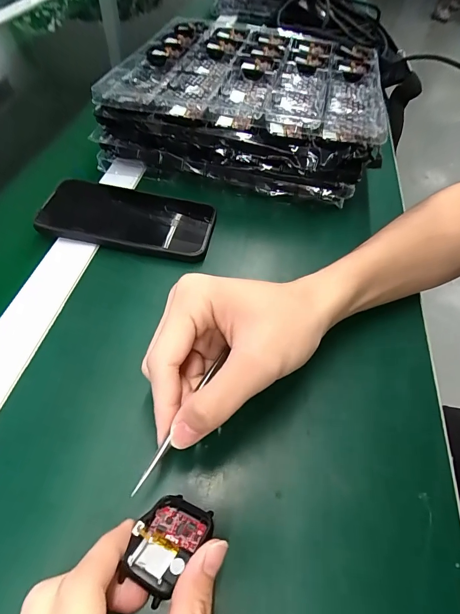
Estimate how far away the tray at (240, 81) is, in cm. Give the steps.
Endpoints: (108, 71), (388, 133)
True size ≈ 33.2 cm
Apparent size = √((388 - 108)² + (133 - 71)²) = 287 px
Focal length ≈ 360 px
Depth = focal length × true size / apparent size = 360 × 33.2 / 287 = 41.6 cm
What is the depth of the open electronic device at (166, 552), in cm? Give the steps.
Endpoints: (213, 512), (150, 605)
True size ≈ 5.9 cm
Apparent size = √((213 - 150)² + (605 - 512)²) = 112 px
Depth = focal length × true size / apparent size = 360 × 5.9 / 112 = 19.0 cm
